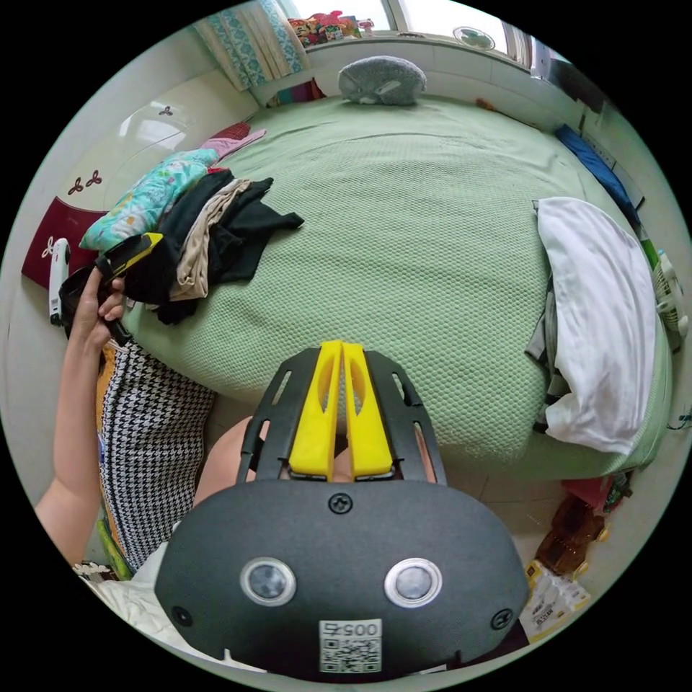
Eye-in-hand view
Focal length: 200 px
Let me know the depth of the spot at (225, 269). 36.3 cm
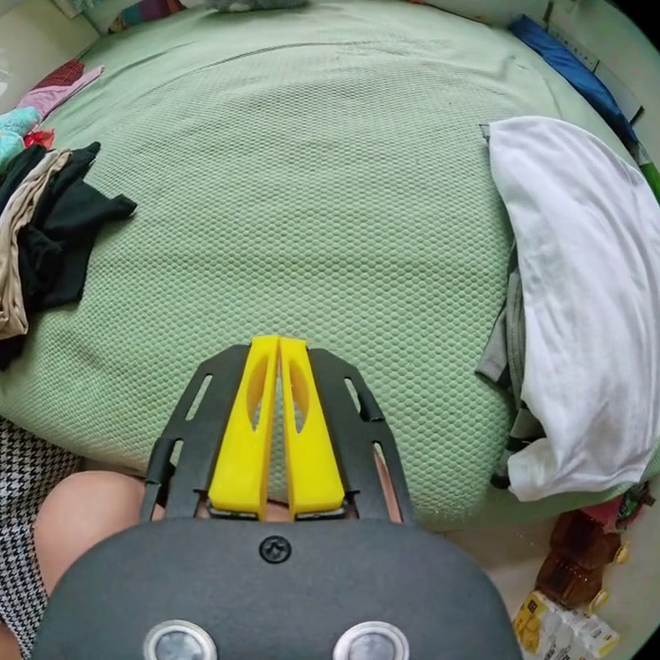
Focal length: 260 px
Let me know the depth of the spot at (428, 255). 25.8 cm
